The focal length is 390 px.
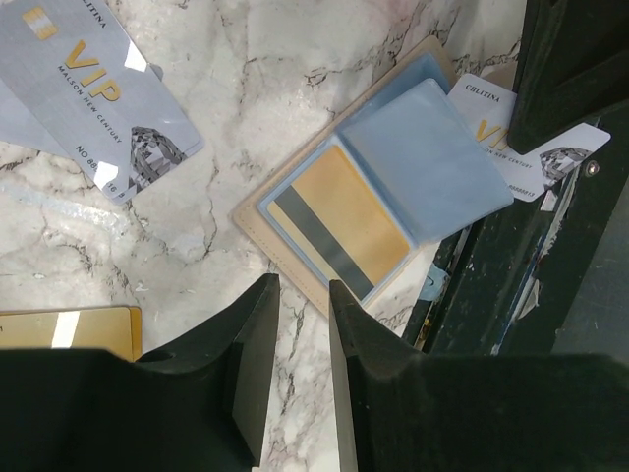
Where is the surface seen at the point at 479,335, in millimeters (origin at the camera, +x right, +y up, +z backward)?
(127, -75, -301)

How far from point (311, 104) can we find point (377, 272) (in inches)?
4.25

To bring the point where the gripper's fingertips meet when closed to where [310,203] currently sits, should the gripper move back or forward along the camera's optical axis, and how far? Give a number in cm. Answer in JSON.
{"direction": "forward", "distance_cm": 6.6}

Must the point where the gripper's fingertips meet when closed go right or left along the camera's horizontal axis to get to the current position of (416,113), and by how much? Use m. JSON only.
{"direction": "right", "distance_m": 0.057}

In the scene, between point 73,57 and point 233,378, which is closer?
point 233,378

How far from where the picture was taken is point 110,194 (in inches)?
7.37

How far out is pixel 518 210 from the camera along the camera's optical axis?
0.939 ft

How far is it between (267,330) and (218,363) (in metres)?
0.054

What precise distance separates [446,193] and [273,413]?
17.7 cm

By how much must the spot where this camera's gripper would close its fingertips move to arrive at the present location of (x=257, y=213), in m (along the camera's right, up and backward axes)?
(-0.026, 0.033, -0.061)

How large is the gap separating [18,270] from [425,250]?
23.1cm

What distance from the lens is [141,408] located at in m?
0.045

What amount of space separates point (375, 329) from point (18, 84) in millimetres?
185

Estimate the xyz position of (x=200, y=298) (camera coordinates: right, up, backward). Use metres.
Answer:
(-0.065, -0.032, -0.216)

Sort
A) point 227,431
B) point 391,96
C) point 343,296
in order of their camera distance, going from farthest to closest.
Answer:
point 391,96 → point 343,296 → point 227,431

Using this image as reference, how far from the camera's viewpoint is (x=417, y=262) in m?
0.262

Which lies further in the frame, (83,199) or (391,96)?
(391,96)

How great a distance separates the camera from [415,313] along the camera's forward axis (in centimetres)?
29.4

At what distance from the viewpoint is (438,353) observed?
29.2cm

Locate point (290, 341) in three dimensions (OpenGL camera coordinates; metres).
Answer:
(-0.017, -0.064, -0.243)

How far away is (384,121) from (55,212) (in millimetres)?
172

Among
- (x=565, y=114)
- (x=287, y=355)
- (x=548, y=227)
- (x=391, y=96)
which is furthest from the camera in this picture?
(x=548, y=227)

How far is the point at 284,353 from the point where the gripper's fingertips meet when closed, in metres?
0.109

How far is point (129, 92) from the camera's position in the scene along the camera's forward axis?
18.1 centimetres

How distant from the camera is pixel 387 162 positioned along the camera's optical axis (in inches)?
8.76

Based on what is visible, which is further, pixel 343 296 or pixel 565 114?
pixel 565 114

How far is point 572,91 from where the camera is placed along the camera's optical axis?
0.160m
